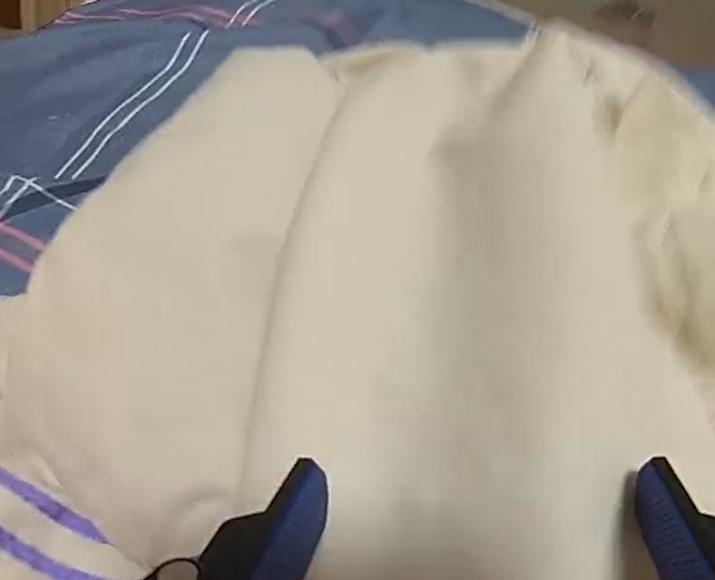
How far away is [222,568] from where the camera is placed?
2.93 inches

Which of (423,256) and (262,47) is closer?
(423,256)

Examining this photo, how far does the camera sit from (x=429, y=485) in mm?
121

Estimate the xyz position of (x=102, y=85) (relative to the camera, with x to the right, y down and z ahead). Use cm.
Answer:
(-20.2, -15.5, 37.9)

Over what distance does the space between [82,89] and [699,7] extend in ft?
2.95

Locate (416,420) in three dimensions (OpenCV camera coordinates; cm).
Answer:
(1.4, 3.1, 13.2)

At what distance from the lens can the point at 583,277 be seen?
5.32 inches

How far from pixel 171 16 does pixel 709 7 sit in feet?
2.69

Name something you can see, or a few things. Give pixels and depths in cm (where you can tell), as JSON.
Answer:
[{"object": "cream padded jacket", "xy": [479, 291]}, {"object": "blue plaid cover", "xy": [25, 110], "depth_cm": 35.8}]

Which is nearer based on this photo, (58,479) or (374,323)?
(374,323)

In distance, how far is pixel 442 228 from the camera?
0.17 meters

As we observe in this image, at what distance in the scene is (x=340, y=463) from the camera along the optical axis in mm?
130

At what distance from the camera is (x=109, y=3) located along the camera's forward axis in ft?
1.65

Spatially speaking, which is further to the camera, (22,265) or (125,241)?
(22,265)

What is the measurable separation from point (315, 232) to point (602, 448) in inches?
4.11

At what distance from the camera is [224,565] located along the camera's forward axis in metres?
0.07

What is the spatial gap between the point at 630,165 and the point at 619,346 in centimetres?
8.9

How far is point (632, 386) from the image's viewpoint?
121mm
